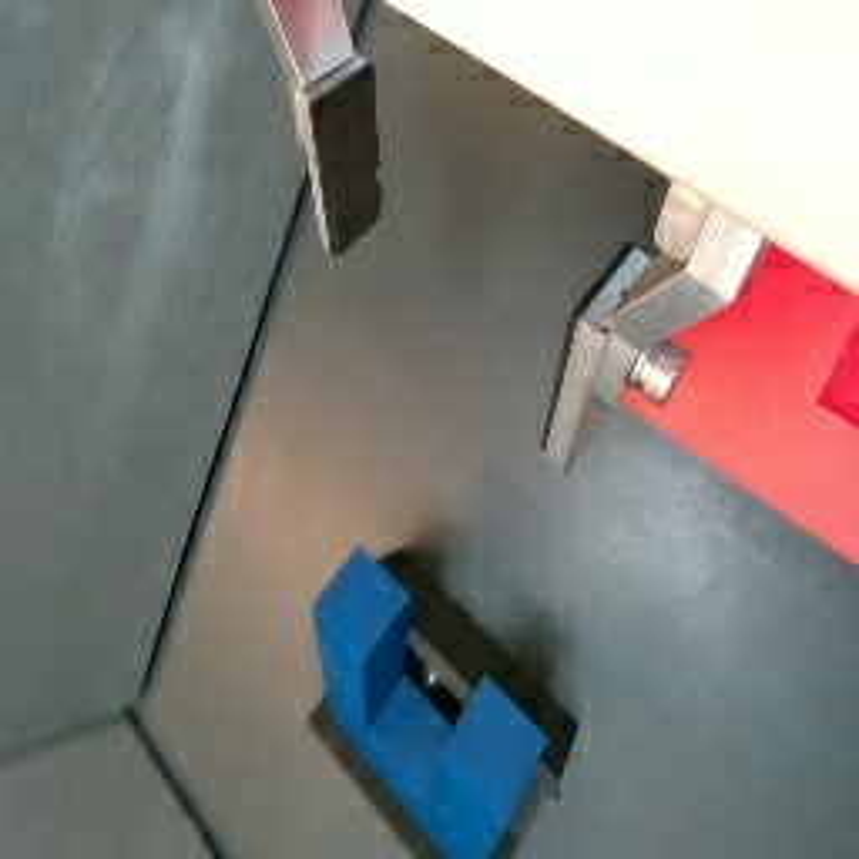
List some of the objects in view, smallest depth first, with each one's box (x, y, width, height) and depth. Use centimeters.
1. red board: [624, 248, 235, 316], 18.3 cm
2. blue plastic block: [430, 678, 117, 178], 19.8 cm
3. blue plastic block: [315, 550, 94, 175], 22.2 cm

